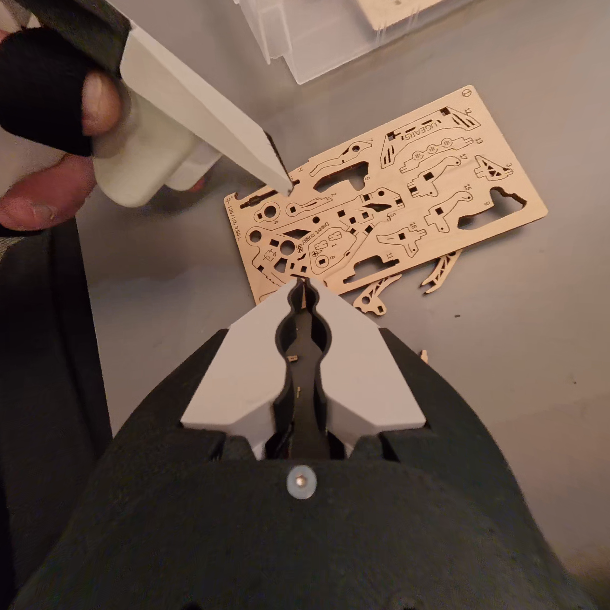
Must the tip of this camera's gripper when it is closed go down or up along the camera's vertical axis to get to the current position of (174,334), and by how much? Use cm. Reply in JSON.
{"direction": "down", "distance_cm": 3.4}

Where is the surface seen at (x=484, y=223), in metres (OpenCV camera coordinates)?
(0.105, -0.048, 0.150)

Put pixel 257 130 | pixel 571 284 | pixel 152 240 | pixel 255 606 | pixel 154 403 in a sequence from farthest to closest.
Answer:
1. pixel 152 240
2. pixel 571 284
3. pixel 257 130
4. pixel 154 403
5. pixel 255 606

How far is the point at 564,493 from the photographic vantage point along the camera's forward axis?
4.82 inches

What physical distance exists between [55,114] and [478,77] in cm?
23.1

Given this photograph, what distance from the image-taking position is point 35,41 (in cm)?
7.7

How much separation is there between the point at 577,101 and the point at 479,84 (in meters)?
0.057

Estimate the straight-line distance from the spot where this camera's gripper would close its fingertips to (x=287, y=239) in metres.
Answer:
0.031

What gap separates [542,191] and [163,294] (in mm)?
243

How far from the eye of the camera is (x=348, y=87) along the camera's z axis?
0.181 m

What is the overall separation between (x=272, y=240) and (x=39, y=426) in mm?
195

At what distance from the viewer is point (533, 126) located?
0.157 m

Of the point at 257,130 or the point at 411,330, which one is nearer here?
the point at 257,130

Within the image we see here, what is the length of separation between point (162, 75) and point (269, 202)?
3.59 inches

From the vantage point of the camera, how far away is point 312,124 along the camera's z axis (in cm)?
18.0

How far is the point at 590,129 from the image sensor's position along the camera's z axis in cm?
15.1

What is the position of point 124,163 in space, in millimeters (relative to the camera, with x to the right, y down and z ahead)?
(-72, -56, 102)

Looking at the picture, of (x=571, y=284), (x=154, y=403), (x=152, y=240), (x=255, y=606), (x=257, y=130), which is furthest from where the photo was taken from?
(x=152, y=240)

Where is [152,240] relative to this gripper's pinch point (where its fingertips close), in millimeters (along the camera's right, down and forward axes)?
(-109, -31, 30)

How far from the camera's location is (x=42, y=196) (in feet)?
0.388

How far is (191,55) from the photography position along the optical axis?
208mm

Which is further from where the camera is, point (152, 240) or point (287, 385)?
point (152, 240)

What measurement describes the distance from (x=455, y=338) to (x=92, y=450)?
0.230 meters

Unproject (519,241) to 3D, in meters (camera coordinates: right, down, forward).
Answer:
(0.123, -0.036, 0.146)

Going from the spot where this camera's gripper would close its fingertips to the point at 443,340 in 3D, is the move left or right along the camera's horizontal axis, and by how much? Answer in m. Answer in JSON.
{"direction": "right", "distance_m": 0.077}

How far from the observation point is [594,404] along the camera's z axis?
5.01 inches

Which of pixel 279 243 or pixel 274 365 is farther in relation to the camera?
pixel 279 243
